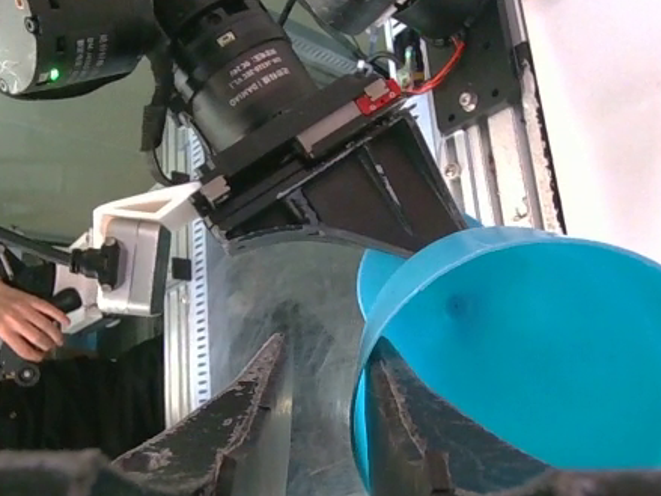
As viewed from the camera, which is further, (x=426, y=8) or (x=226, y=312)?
(x=226, y=312)

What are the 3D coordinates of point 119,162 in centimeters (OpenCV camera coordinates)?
(-71.3, -28.9, 200.3)

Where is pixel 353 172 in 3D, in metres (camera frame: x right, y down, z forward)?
(0.010, -0.033, 0.260)

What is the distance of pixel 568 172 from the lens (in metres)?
0.39

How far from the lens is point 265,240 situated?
261 mm

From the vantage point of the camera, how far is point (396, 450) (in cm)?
8.0

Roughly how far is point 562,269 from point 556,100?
274 mm

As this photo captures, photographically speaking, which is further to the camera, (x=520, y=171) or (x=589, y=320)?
(x=520, y=171)

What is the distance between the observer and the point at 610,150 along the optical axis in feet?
1.21

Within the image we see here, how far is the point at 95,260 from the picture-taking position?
24.7 centimetres

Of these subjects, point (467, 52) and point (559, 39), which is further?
point (467, 52)

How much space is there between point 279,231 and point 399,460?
0.18 meters

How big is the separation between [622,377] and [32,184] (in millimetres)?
2088

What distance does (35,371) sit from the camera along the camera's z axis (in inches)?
34.54

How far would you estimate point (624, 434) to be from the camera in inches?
6.37

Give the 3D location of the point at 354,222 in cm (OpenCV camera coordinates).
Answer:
(1.1, -1.1, 26.0)

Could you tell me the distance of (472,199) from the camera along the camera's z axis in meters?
0.44

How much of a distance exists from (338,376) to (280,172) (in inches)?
12.51

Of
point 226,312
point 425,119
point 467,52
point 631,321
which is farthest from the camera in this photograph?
point 226,312

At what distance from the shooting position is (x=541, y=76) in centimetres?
41.4

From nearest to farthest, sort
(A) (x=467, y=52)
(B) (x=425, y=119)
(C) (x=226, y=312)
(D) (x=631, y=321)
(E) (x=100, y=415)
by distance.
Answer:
(D) (x=631, y=321) → (A) (x=467, y=52) → (B) (x=425, y=119) → (C) (x=226, y=312) → (E) (x=100, y=415)

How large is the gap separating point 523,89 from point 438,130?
0.07 metres

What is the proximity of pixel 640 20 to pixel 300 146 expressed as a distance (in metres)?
0.26
